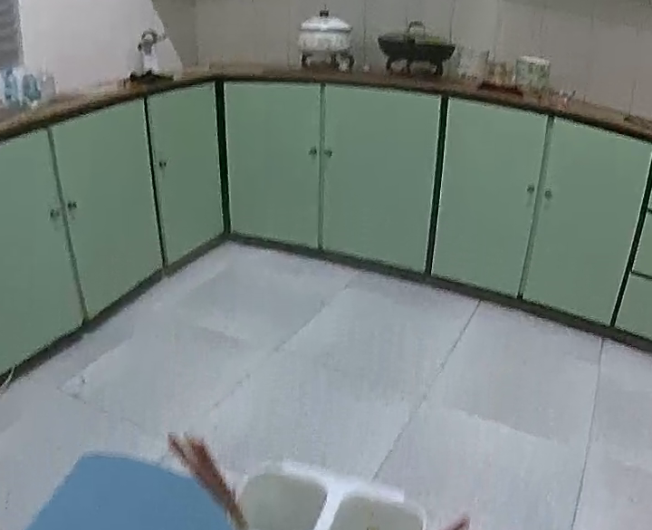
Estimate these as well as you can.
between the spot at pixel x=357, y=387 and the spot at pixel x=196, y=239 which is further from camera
the spot at pixel x=196, y=239
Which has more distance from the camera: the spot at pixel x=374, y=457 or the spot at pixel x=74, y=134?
the spot at pixel x=74, y=134
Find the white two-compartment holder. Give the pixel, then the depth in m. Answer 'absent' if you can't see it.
x=330, y=510, 0.39 metres
